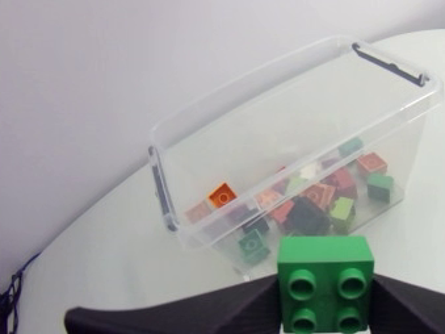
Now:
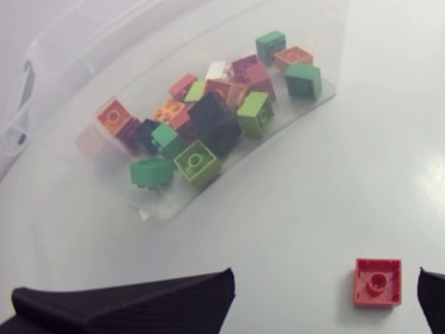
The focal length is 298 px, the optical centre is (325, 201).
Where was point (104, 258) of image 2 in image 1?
hidden
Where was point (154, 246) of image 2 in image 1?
hidden
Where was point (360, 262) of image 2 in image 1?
hidden
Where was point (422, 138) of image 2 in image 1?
out of view
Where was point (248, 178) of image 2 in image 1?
hidden
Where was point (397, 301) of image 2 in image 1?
out of view
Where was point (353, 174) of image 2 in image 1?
[413, 266]
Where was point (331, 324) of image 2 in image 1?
out of view
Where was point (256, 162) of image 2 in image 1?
hidden
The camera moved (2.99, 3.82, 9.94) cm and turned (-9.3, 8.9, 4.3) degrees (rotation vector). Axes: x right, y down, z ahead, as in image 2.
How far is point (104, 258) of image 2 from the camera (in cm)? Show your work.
Same point in image 1: hidden, so can't triangulate
Depth ≈ 23.6 cm
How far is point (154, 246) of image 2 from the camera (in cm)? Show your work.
Same point in image 1: hidden, so can't triangulate
Depth ≈ 24.0 cm
